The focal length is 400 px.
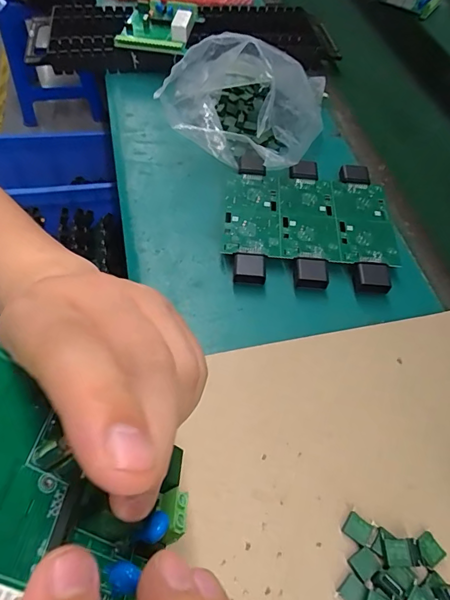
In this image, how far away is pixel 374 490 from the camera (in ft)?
1.00

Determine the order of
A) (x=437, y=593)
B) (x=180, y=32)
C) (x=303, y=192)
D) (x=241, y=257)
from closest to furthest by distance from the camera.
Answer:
(x=437, y=593)
(x=241, y=257)
(x=303, y=192)
(x=180, y=32)

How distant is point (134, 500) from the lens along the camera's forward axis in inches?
5.19

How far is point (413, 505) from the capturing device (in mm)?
301

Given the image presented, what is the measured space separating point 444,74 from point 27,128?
167.1 centimetres

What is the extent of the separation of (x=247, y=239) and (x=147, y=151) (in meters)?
0.19

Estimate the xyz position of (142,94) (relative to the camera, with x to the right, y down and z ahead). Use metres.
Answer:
(-0.118, -0.294, 0.571)

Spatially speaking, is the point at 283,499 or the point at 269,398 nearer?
the point at 283,499

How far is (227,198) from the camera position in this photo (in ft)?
1.42

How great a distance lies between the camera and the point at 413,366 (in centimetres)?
36.1

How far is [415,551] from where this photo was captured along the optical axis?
0.27m

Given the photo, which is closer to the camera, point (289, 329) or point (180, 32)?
point (289, 329)

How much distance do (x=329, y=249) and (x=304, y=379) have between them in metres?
0.14

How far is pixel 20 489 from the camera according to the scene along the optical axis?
13.2 centimetres

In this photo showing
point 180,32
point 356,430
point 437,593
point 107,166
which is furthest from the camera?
point 107,166

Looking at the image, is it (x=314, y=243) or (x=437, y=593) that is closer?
(x=437, y=593)

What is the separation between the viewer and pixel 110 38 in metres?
0.57

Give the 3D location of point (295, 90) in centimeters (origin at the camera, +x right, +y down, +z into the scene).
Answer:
(8.9, -26.5, 50.4)

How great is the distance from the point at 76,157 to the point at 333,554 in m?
1.42

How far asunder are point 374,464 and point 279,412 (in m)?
0.08

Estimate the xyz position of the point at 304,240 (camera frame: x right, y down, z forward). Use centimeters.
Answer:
(8.2, -6.1, 40.9)

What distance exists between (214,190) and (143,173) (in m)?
0.09

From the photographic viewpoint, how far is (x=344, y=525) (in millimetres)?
286
